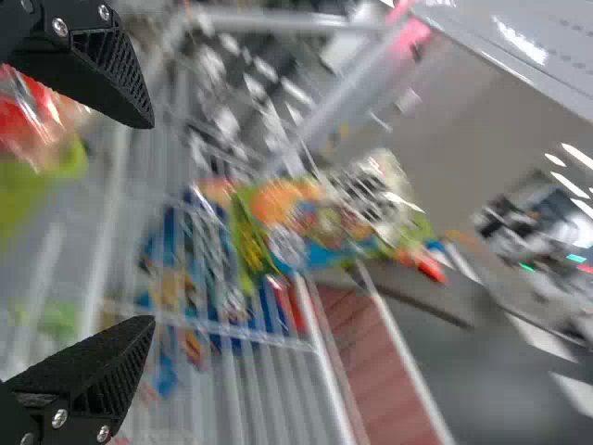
### Distance from camera to pixel (x=111, y=418): does it exceed 8 cm? Reply YES or NO.
YES.

### Is pixel (x=109, y=407) out past 6 cm from the camera? Reply YES or NO.
YES.

### depth of pixel (x=81, y=384)
Its depth is about 12.1 cm.

### Checking: how far is pixel (x=85, y=376) from my camera right now?
The depth is 12.6 cm.

### Please determine how far apart pixel (x=85, y=376) and pixel (x=111, y=418) are.
It comes to 2.4 cm.

